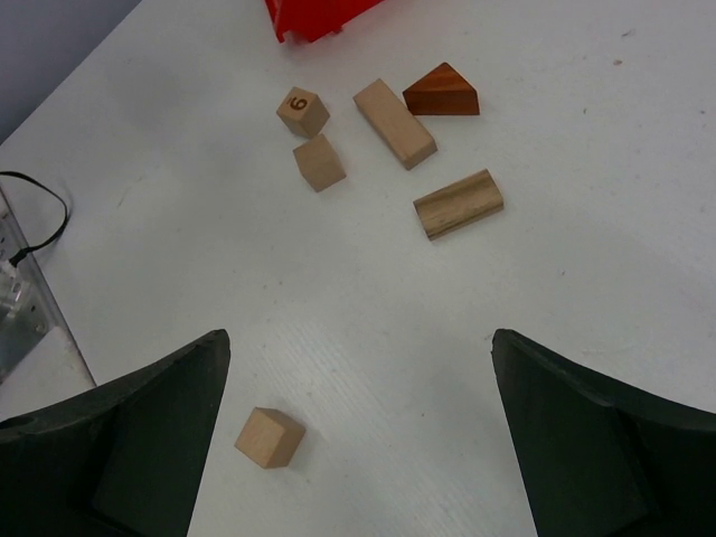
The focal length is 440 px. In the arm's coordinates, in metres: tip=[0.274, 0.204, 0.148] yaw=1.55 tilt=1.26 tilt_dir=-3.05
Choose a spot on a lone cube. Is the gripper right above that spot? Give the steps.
Lone cube: pixel (270, 436)
Going straight down, the gripper lands at: (444, 386)
Offset right in the picture ≈ -0.111 m
Offset up in the picture ≈ -0.032 m
Picture right, in the arm's axes = (cos(yaw), sin(yaw)) = (cos(1.55), sin(1.55)) = (0.021, 1.000)
Picture up, in the arm's axes = (-sin(yaw), cos(yaw)) = (-1.000, 0.021)
Move = offset right * picture right + offset up * picture up = -0.111 * (0.021, 1.000) + (-0.032) * (-1.000, 0.021) = (0.030, -0.112) m
Target = tip + move = (0.274, 0.204) + (0.030, -0.112) = (0.304, 0.092) m
Distance to move = sqrt(0.030^2 + (-0.112)^2) = 0.116 m
Lined up (within 0.02 m)? 0.116 >= 0.02, so no
